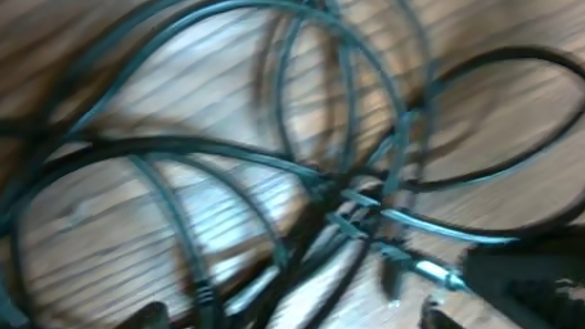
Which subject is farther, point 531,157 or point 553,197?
point 553,197

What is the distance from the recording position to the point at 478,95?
0.188 m

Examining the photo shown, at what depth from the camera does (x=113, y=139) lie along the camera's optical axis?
0.136m

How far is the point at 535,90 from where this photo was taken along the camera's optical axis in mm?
200

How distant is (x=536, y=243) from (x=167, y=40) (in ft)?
0.445

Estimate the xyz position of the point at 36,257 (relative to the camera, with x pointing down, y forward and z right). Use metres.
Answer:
(0.032, 0.141, -0.087)

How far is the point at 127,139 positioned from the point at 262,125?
4.6cm

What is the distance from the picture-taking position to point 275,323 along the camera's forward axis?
0.644ft

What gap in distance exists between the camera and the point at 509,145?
20.9cm

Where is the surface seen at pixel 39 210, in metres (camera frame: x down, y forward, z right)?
(0.015, 0.136, -0.082)

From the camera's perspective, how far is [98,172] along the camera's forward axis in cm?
13.8

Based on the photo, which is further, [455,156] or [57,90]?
[455,156]

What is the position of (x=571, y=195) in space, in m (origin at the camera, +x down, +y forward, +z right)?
(0.019, 0.248, 0.169)

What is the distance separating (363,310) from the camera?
21.6 centimetres

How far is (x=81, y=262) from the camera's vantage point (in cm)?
14.8

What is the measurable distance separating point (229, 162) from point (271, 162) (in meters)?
0.017

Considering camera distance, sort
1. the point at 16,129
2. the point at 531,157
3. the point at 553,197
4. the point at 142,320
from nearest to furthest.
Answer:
the point at 142,320, the point at 16,129, the point at 531,157, the point at 553,197

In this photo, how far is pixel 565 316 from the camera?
13.3cm

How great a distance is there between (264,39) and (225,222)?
0.071 metres

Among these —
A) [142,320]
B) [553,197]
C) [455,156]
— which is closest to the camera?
[142,320]

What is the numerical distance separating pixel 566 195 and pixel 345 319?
154mm

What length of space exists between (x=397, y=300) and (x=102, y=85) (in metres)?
0.180

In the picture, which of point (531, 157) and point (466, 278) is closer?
point (466, 278)
